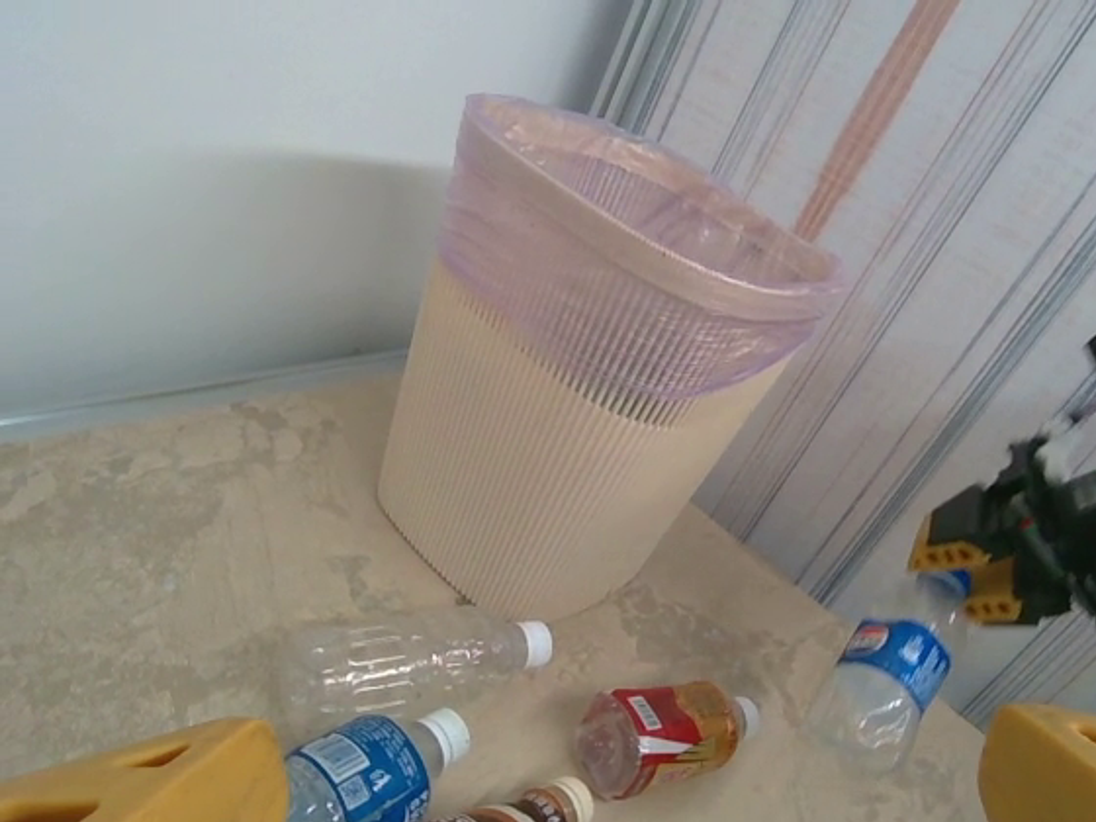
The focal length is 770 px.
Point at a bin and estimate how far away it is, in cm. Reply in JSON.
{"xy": [588, 392], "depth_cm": 45.8}
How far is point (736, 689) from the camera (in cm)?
60.9
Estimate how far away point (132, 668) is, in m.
0.414
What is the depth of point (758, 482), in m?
0.848
